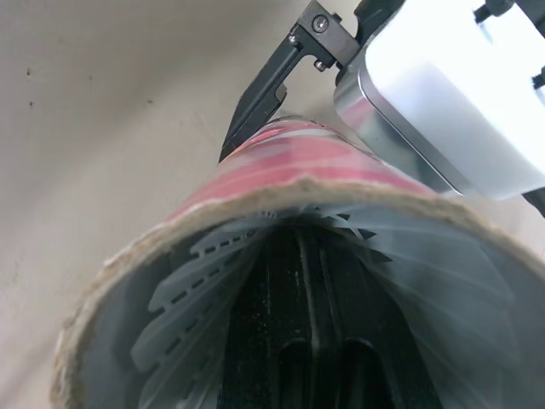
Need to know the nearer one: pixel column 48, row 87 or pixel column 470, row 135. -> Pixel column 470, row 135.
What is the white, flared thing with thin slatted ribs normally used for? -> It looks like a shuttlecock, which is hit back and forth with rackets in badminton.
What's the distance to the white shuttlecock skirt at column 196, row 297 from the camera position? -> Around 2.5 in.
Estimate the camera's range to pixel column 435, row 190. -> Around 3.0 in.
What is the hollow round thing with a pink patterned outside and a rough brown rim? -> A cardboard tube
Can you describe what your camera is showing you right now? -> I'm looking into the open end of a pink-patterned cardboard tube, which has a white ribbed shuttlecock skirt inside it and a black gripper finger reaching in. At the top right is another gripper, white and metallic with a black finger touching the outside of the tube. The background is a plain, pale surface with a few small dark specks.
